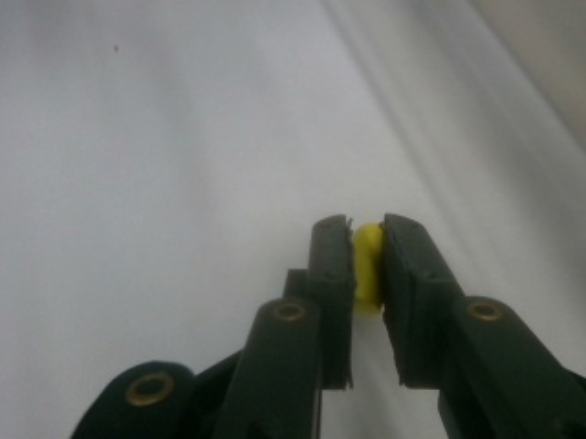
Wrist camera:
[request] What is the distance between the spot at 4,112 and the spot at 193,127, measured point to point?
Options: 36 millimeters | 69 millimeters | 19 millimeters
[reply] 69 millimeters
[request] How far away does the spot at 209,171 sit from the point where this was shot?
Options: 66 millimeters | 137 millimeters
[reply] 137 millimeters
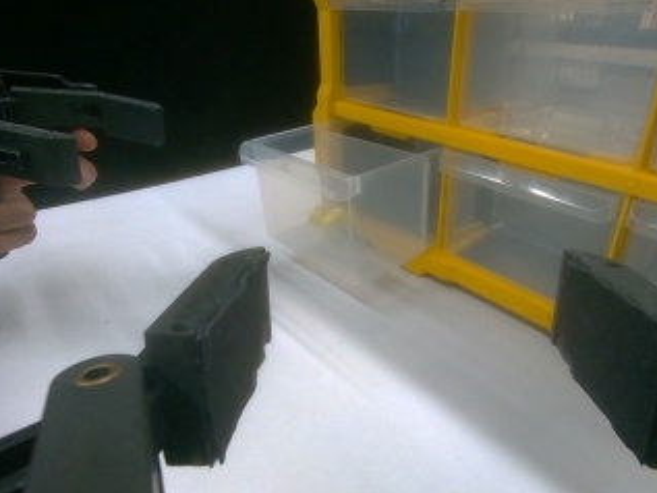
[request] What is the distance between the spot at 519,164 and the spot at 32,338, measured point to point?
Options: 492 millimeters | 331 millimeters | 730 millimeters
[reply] 331 millimeters
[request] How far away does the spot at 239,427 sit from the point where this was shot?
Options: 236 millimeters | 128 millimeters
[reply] 236 millimeters
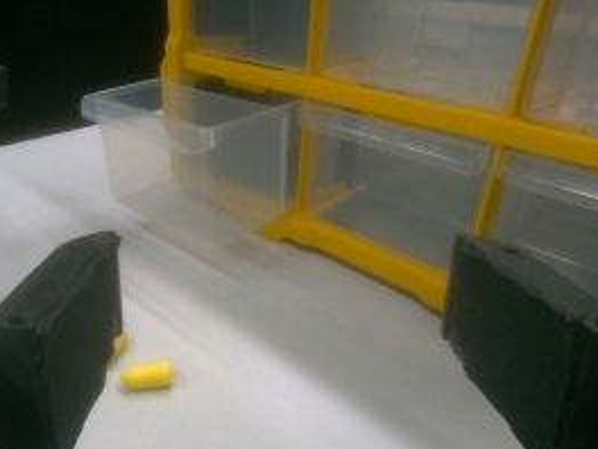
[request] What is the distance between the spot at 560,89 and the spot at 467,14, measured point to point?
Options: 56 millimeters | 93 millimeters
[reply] 56 millimeters
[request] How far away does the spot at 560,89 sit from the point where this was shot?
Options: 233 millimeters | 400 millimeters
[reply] 233 millimeters
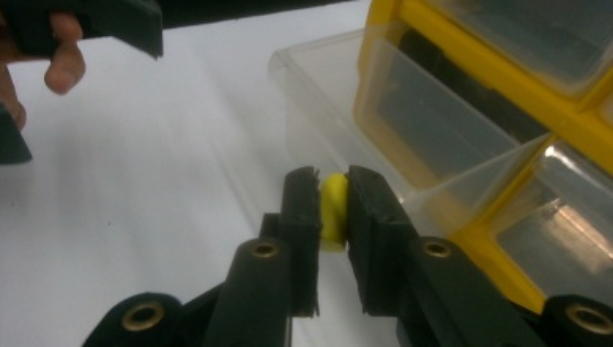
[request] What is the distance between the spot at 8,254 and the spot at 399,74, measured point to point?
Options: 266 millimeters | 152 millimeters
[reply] 266 millimeters
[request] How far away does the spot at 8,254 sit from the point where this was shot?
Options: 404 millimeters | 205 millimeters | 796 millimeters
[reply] 205 millimeters
